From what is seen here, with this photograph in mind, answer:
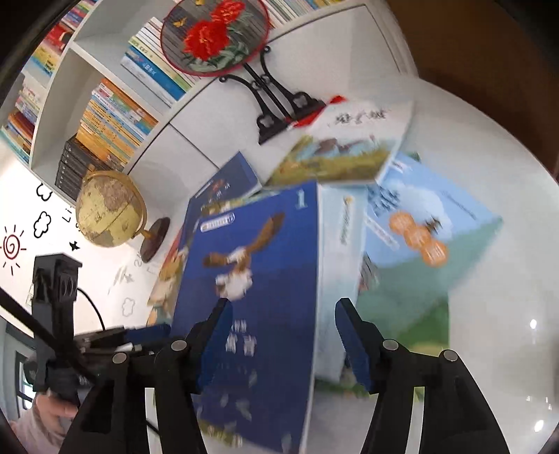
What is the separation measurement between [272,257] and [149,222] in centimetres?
59.3

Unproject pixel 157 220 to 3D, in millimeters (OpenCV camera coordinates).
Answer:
(-345, -73, 524)

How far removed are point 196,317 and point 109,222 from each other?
0.35m

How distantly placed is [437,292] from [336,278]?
0.255 feet

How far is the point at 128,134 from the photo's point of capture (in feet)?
1.30

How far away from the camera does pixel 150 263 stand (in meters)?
0.46

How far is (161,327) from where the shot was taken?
20.1 centimetres

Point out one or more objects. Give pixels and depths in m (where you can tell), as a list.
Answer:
- red-flower fan (217,35)
- light blue book (429,240): 0.138 m
- landscape book (349,147): 0.235 m

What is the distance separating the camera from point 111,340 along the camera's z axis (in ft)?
0.49

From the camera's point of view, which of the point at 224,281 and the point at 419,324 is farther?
the point at 224,281

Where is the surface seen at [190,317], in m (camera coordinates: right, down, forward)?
(-0.094, 0.073, 0.200)

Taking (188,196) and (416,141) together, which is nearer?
(416,141)

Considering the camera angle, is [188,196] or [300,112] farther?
[188,196]

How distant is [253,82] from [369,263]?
376 millimetres

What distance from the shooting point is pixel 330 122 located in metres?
0.30

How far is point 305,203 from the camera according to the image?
0.19 metres

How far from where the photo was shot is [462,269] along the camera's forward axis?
4.51 inches

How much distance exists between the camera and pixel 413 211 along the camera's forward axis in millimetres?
157
